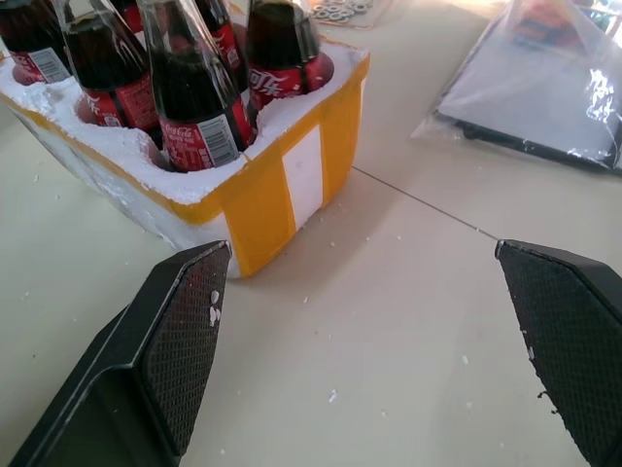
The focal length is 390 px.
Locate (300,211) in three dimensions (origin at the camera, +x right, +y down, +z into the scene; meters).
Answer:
(-0.004, -0.014, 0.281)

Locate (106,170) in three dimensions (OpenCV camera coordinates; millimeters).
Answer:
(-124, -37, 235)

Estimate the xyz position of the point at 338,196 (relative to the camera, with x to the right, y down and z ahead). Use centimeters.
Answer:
(2.8, -3.0, 32.6)

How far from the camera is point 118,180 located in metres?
0.24

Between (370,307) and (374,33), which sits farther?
(374,33)

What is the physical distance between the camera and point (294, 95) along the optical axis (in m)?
0.24

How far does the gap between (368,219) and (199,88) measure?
0.561ft

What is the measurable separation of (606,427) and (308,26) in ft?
0.77

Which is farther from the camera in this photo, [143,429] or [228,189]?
[228,189]

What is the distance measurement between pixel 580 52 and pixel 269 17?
384 millimetres

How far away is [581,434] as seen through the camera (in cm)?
6.9

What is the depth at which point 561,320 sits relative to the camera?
0.07 meters

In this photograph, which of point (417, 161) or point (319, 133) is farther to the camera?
point (417, 161)

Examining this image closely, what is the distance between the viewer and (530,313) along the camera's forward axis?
86mm

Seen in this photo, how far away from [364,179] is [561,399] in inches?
10.80

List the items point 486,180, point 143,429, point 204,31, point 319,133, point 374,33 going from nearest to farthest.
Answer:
point 143,429, point 204,31, point 319,133, point 486,180, point 374,33

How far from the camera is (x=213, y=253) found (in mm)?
90

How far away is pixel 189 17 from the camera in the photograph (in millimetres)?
180

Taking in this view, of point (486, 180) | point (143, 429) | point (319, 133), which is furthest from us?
point (486, 180)

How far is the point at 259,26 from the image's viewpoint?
22.4cm

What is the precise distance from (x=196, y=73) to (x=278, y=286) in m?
0.15

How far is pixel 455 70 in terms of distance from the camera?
42.9 cm

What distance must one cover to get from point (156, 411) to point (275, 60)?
0.706 ft
